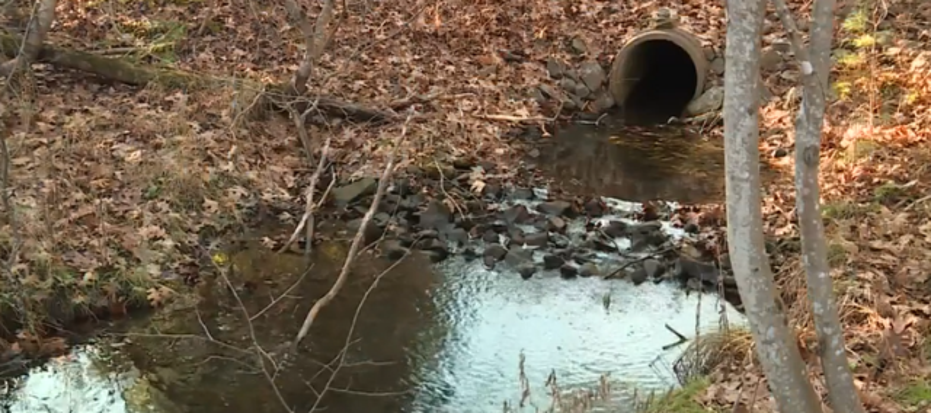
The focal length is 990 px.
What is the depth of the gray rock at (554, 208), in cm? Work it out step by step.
Edges: (537, 207), (569, 208)
True size ~ 33.7 cm
Apparent size = sqrt((569 - 537)**2 + (208 - 207)**2) = 32 px
Distance from the camera = focal length * true size / apparent size = 990 * 33.7 / 32 = 1042.6 cm
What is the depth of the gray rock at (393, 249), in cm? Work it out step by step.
Edges: (382, 249), (409, 249)
True size ~ 25.1 cm
Apparent size = 409 - 382 = 27 px
Distance from the camera = focal length * true size / apparent size = 990 * 25.1 / 27 = 920.3 cm
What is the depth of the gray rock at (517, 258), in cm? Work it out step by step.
Edges: (505, 257), (532, 257)
True size ~ 25.6 cm
Apparent size = 532 - 505 = 27 px
Distance from the camera = focal length * true size / apparent size = 990 * 25.6 / 27 = 938.7 cm
